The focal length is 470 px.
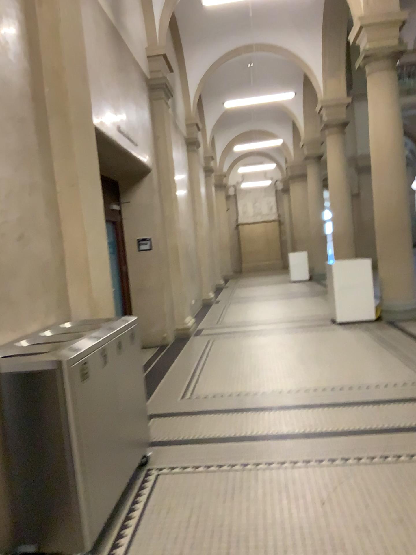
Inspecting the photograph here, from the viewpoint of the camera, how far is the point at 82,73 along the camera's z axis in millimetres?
3758

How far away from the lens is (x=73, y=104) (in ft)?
11.9

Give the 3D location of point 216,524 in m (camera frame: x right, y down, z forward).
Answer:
(0.04, 1.29, 2.41)

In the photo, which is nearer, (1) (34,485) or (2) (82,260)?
(1) (34,485)

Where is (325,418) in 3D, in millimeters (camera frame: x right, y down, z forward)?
(924, 1134, 3701)

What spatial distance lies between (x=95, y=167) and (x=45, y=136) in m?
0.46

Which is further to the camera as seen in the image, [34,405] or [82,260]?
[82,260]

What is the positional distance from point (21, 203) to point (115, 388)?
4.23ft

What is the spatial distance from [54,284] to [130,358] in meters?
0.82

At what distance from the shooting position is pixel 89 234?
3543 mm

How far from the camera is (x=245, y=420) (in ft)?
12.5

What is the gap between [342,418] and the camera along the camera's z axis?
12.0ft

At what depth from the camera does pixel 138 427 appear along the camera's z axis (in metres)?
3.01

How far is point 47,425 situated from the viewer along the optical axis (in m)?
2.06

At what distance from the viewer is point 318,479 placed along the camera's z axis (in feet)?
9.10

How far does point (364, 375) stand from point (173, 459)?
226cm

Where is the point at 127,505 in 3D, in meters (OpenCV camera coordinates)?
(-0.45, 1.28, 2.59)

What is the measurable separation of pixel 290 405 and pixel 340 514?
1.66 m

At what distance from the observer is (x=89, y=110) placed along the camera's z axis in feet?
12.5

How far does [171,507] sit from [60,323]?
4.72ft
